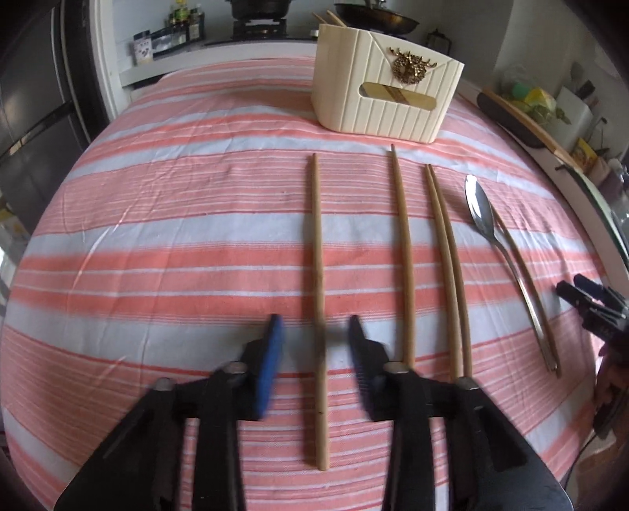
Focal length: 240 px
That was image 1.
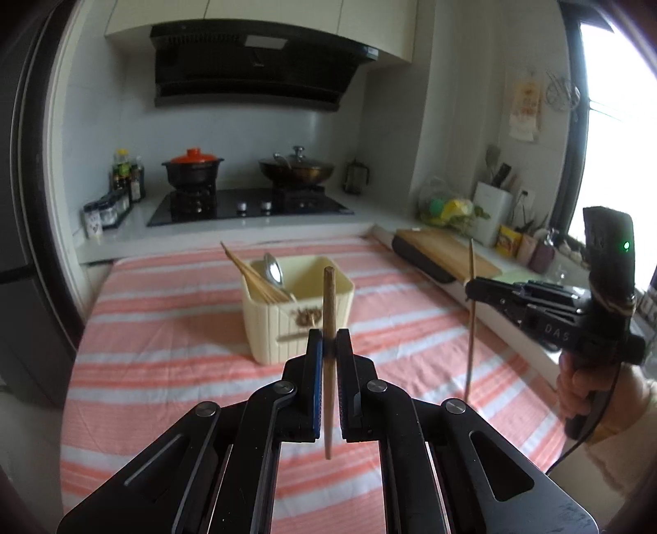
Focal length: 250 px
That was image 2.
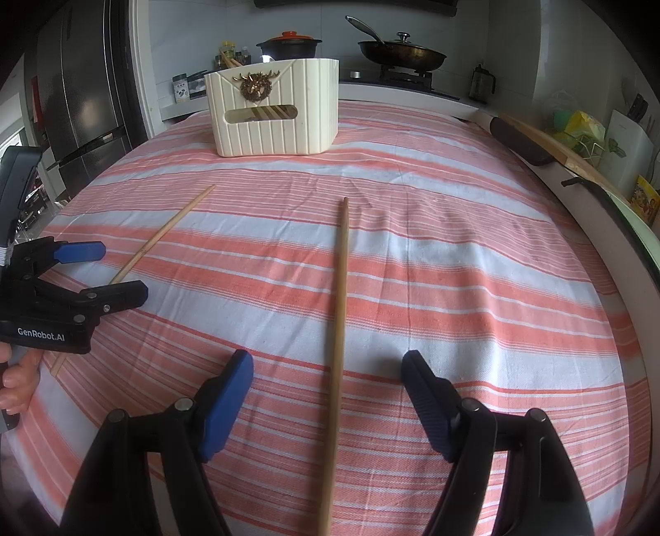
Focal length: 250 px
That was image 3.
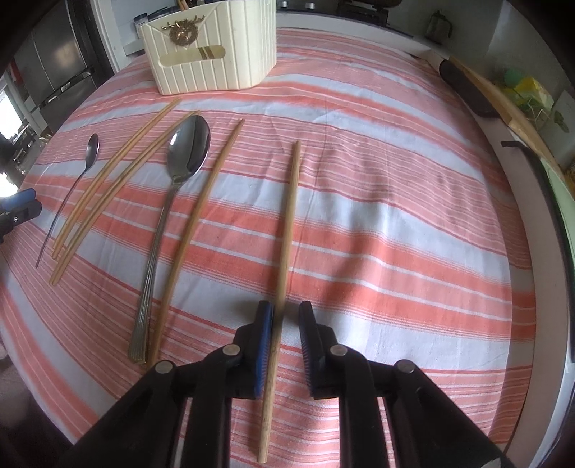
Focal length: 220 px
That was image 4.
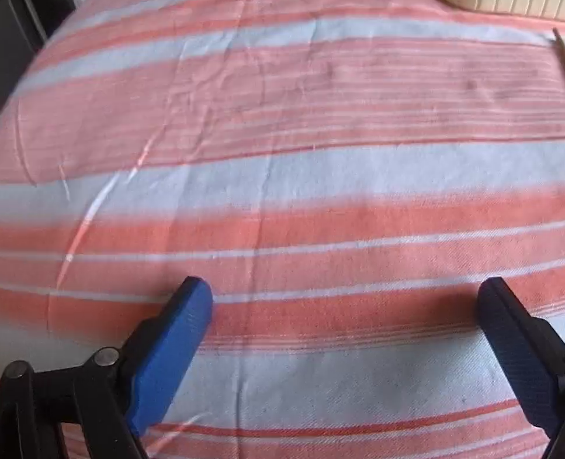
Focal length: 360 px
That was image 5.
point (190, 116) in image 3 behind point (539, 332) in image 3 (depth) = 45.4 cm
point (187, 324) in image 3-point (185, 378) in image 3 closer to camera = point (185, 378) in image 3
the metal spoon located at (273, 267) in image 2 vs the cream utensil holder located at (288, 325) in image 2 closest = the cream utensil holder
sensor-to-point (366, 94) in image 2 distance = 112.5 cm
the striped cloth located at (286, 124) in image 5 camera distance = 15.7 cm
